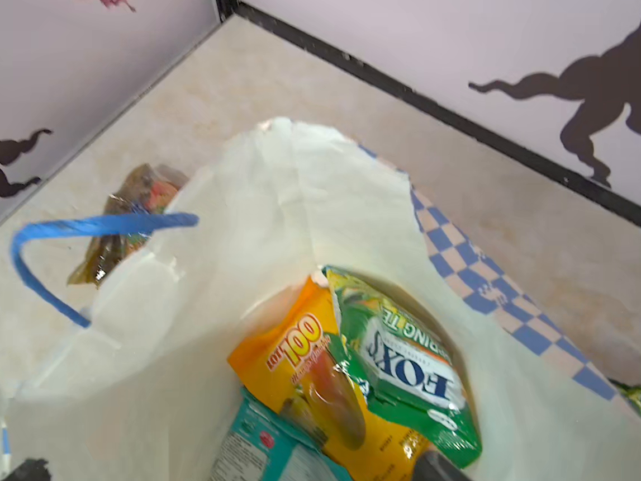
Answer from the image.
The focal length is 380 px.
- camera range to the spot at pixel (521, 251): 49.1 cm
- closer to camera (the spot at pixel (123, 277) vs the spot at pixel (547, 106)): the spot at pixel (123, 277)
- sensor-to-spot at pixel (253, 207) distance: 27.6 cm
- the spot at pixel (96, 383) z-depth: 22.1 cm
